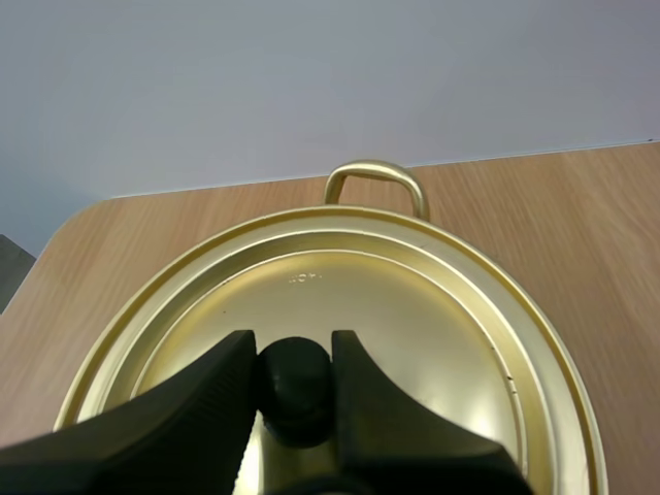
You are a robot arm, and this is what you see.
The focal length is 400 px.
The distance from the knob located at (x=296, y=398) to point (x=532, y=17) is 24.3 cm.
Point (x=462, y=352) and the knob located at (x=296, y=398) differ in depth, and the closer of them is the knob located at (x=296, y=398).
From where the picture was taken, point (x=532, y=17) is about 22.6 cm away.
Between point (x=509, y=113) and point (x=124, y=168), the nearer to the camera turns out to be point (x=509, y=113).
